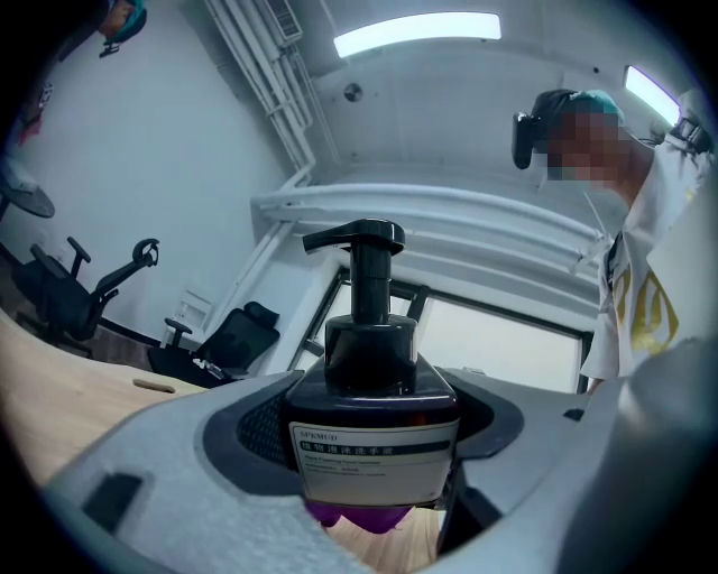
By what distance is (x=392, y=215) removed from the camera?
1173mm

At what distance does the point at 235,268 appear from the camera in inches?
66.38

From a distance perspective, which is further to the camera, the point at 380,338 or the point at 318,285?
the point at 318,285

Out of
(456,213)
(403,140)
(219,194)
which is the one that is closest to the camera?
(456,213)

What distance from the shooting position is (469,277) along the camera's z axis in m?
1.152

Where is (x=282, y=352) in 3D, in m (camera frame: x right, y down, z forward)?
(-0.713, 0.562, 1.315)

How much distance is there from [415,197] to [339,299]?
3.831 feet

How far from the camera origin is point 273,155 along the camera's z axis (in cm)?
164.4

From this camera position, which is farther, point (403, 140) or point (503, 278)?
point (403, 140)

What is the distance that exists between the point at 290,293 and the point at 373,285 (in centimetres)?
160.0

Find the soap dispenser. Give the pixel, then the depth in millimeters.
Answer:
(377, 381), 81 millimeters

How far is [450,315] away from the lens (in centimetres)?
135.5

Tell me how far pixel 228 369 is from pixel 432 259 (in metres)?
1.536

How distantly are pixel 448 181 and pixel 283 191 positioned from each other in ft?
5.617

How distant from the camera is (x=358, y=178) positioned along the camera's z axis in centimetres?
193.3

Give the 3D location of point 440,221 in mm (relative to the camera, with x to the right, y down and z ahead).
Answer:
(496, -437, 1038)

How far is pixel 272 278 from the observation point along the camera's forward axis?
5.522 ft

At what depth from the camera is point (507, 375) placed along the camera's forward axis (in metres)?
1.009
